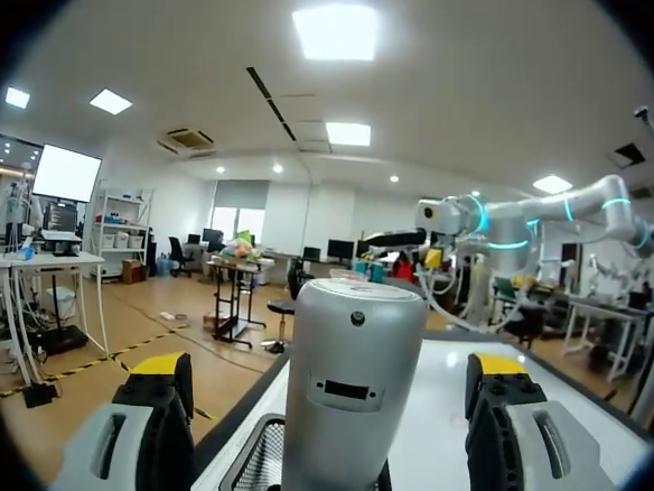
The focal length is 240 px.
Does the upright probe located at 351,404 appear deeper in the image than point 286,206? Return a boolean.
False
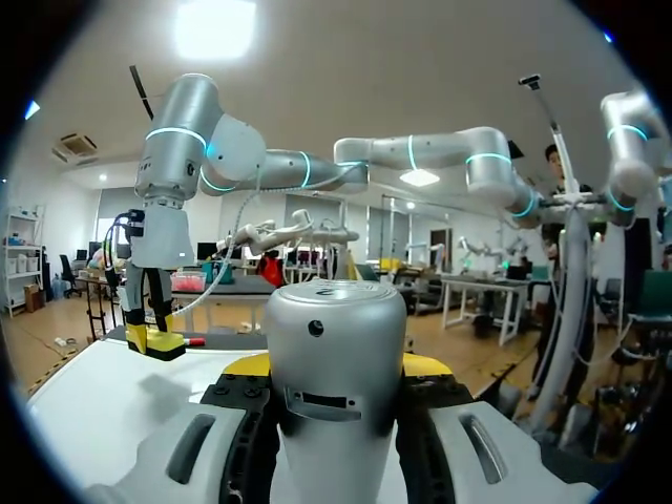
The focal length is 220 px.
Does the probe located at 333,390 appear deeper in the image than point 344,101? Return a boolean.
False
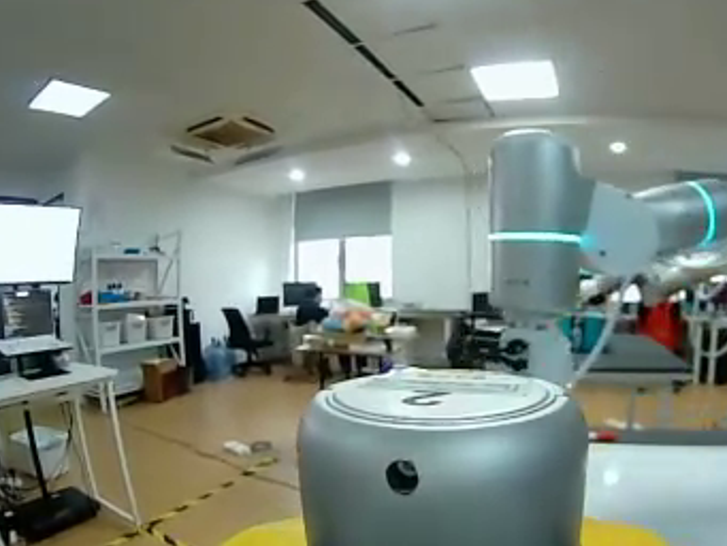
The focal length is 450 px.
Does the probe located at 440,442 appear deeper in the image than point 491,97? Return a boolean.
False
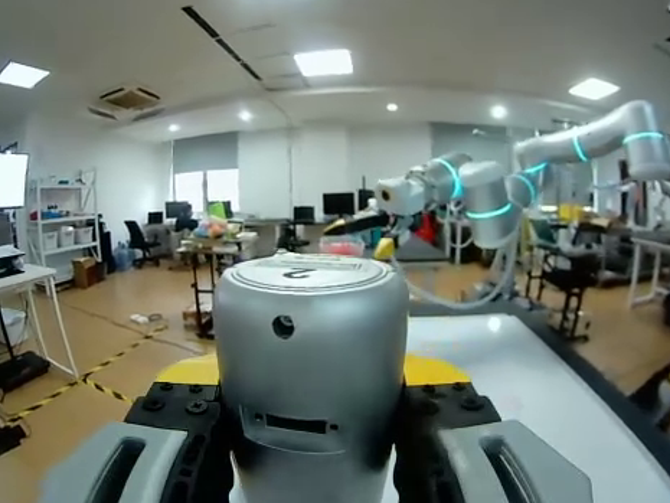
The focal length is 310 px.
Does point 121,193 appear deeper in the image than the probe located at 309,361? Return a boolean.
True
